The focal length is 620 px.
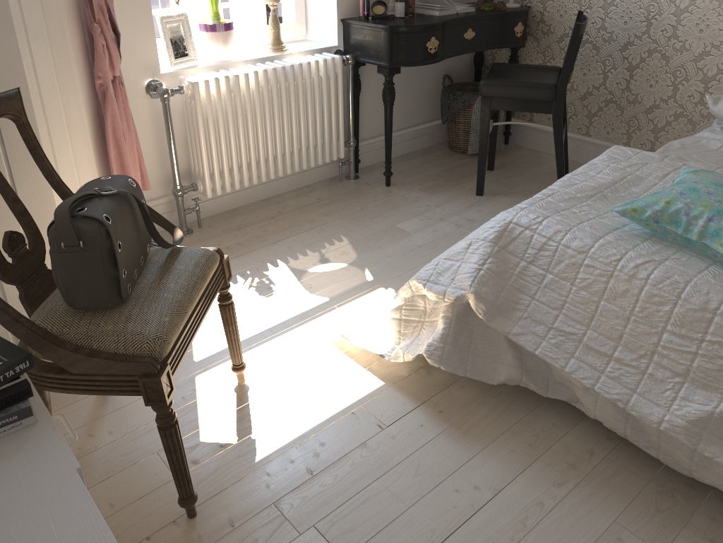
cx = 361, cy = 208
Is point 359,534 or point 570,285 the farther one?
point 570,285

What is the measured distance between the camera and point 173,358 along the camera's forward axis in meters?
1.34

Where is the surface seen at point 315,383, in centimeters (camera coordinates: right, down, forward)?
(-14, 52, 187)

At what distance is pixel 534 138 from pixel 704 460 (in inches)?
101

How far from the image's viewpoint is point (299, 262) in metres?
2.54

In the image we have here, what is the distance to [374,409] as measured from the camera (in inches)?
69.5

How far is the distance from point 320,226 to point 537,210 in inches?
50.0

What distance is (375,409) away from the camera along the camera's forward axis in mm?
1767

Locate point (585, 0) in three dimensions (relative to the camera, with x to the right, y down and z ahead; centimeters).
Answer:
(118, -110, 328)

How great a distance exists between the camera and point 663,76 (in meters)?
3.08

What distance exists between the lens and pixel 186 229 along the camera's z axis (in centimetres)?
278

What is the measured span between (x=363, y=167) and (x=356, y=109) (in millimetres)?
378

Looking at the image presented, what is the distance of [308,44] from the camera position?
3.19 m

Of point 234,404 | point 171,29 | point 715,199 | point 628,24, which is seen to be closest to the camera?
point 715,199

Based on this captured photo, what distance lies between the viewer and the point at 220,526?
1.43 meters

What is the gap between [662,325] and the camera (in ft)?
4.74

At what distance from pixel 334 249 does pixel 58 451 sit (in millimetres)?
1655

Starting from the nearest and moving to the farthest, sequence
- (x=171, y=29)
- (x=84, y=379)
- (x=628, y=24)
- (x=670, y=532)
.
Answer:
1. (x=84, y=379)
2. (x=670, y=532)
3. (x=171, y=29)
4. (x=628, y=24)

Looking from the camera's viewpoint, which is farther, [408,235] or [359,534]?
[408,235]

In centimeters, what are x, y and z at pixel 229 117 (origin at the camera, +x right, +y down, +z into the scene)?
(-57, -39, 269)

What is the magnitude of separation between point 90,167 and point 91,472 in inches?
37.3

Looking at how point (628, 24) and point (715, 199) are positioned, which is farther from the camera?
point (628, 24)

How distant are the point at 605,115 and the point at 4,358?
10.1ft
